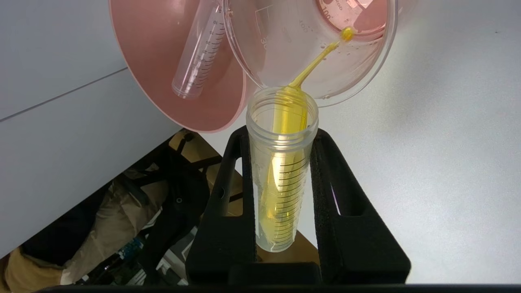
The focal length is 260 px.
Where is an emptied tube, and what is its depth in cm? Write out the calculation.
Location: (199, 53)
Endpoints: (185, 43), (216, 54)
Apparent span = √((216 - 185)² + (54 - 43)²) = 33 px
True span ≈ 3.0 cm
Distance = focal length · true span / apparent span = 260 · 3.0 / 33 = 23.6 cm
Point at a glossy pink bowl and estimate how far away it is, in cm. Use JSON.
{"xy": [163, 81], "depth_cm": 27.8}
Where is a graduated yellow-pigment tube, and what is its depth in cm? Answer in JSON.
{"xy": [283, 171], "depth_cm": 11.7}
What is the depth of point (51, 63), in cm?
30.3
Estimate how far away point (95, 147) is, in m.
0.515
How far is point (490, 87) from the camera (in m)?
0.174
